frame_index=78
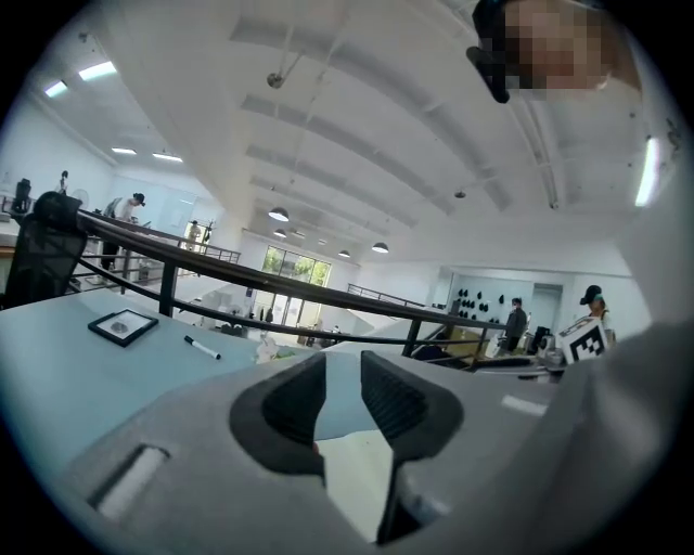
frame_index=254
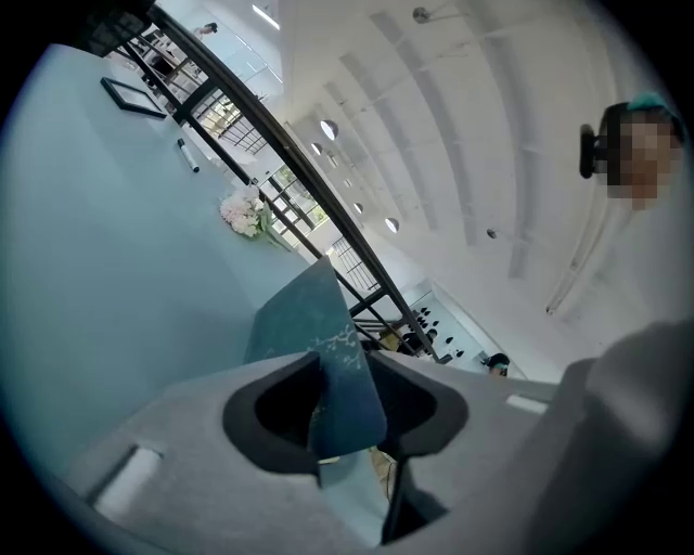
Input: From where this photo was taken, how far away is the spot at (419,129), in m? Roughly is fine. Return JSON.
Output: {"answer_m": 2.5}
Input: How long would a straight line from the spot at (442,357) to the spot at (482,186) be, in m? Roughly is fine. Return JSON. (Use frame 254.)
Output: {"answer_m": 3.5}
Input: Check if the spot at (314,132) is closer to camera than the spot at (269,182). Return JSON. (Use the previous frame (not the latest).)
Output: {"answer": true}
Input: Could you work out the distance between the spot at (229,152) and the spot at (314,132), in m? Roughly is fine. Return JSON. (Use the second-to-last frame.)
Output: {"answer_m": 1.9}
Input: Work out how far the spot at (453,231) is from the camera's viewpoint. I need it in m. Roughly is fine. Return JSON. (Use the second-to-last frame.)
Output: {"answer_m": 4.0}
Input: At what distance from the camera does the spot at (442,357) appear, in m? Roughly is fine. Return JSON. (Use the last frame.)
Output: {"answer_m": 2.9}
